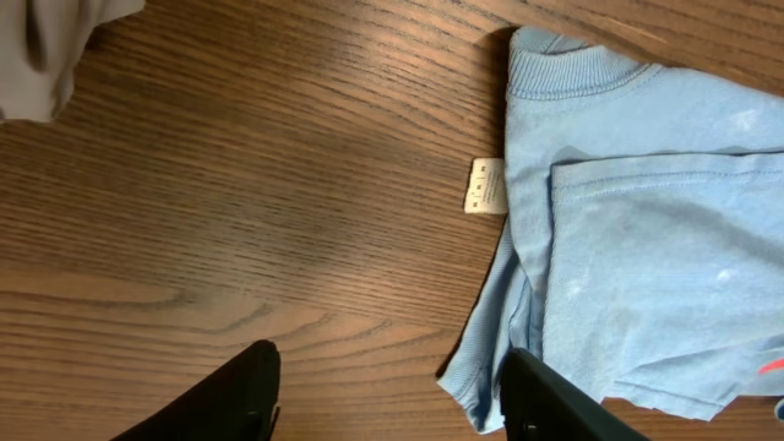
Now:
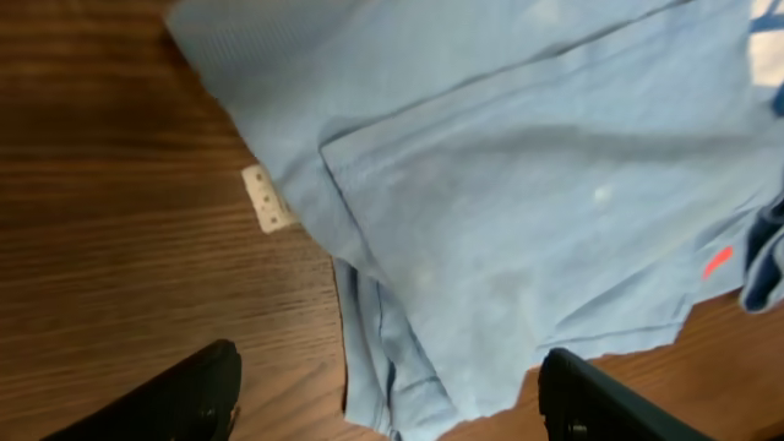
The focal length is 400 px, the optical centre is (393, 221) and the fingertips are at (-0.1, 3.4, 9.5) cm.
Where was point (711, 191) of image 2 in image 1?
out of view
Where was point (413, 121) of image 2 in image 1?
[616, 169]
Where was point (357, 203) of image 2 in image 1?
[563, 216]
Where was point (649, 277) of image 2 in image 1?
[718, 357]
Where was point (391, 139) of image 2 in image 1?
[599, 177]
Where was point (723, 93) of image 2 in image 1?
out of view
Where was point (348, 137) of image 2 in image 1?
[576, 166]
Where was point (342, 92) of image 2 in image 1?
[584, 131]
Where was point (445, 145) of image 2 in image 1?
[630, 195]
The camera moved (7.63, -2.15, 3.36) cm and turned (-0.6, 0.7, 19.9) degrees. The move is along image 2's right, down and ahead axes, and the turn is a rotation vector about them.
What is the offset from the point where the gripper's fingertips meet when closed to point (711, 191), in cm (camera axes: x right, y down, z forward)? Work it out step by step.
In image 1: out of view, so can't triangulate
Depth ≈ 19.0 cm
Right of the camera ≈ 15.3 cm
Down from the camera ≈ -1.5 cm
From the fingertips = (right, down, depth) − fingertips = (15.3, -1.5, 19.0) − (-0.1, 3.4, 9.5) = (15.4, -4.9, 9.5) cm
Is that point where the fingertips would close? no
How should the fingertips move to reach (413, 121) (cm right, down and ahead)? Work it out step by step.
In image 1: (616, 169)
Lens distortion: small
With the camera's turn undone = (616, 169) rotated by (0.6, -0.7, -19.9) degrees = (579, 93)
Shift in x = 579 − 413 = 166 px
Pixels from centre = 579 − 393 = 186 px
Depth = (focal length × move right − pixels from centre × move ahead) ÷ shift = (400 × 7.63 − 186 × 3.36) ÷ 166 = (3052 − 624.96) ÷ 166 = 2427.04 ÷ 166 = 14.6 cm
Right of the camera = (x − centre x) × depth ÷ focal length = (413 − 393) × 14.6 ÷ 400 = 0.7 cm
Down from the camera = (y − centre y) × depth ÷ focal length = (121 − 221) × 14.6 ÷ 400 = -3.6 cm
From the fingertips = (right, down, depth) − fingertips = (0.7, -3.6, 14.6) − (-0.1, 3.4, 9.5) = (0.8, -7.0, 5.1) cm
Is that point where the fingertips would close? no
